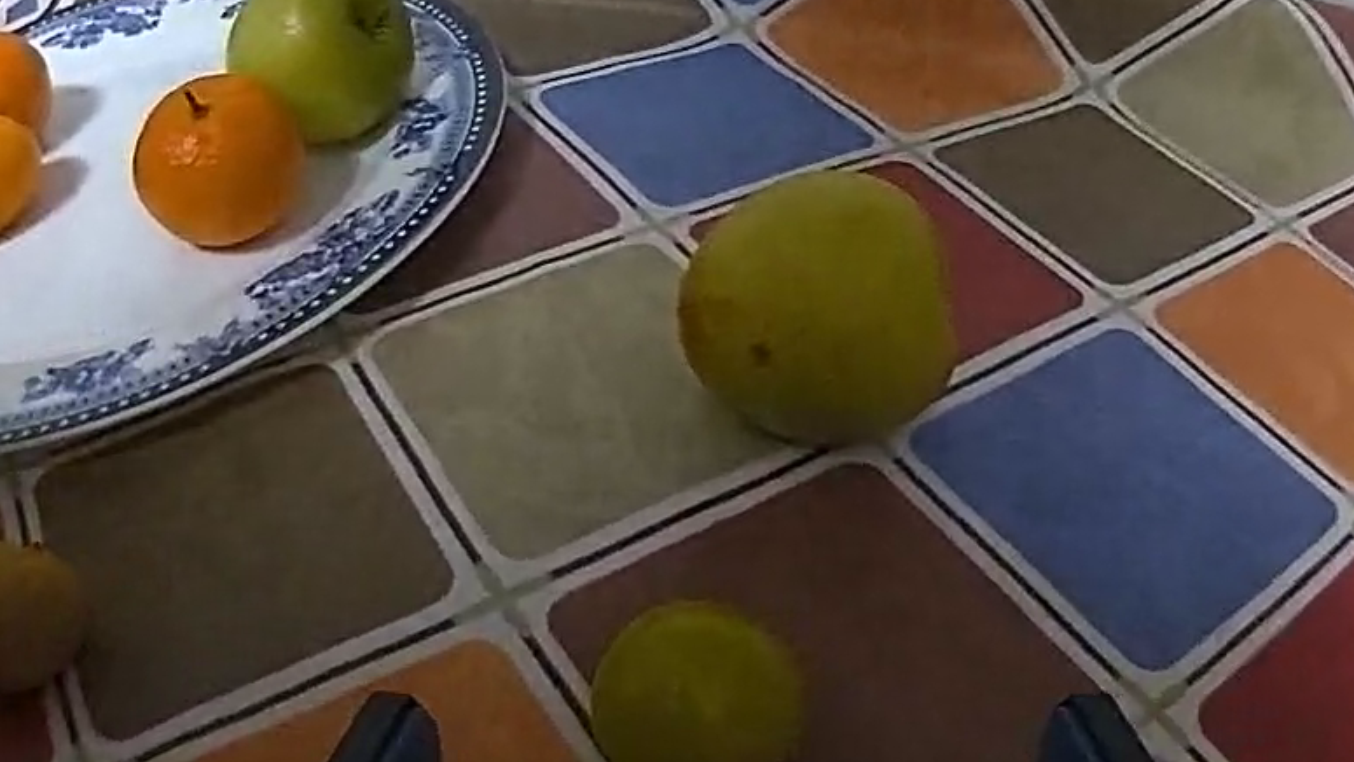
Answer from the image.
Q: Printed on a clear overhead transparency and flipped over, which side of the green apple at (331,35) would the green fruit at (815,320) show up on, left or right?
A: left
Q: If a second camera were placed far out along the first camera's view direction, facing back at it, which object would it see as closer, the green apple or the small yellow fruit at (9,612)?
A: the green apple
Q: Imagine looking back at the camera from the far side of the scene. Would the green apple be on your left or right compared to the green fruit at (815,320)?
A: right
Q: Which of the green fruit at (815,320) or the green apple survives longer if the picture is cropped downward from its top?
A: the green fruit
Q: In a depth image where larger numbers mean farther from the camera, which would have the smaller value, the green apple or the small yellow fruit at (9,612)?
A: the small yellow fruit
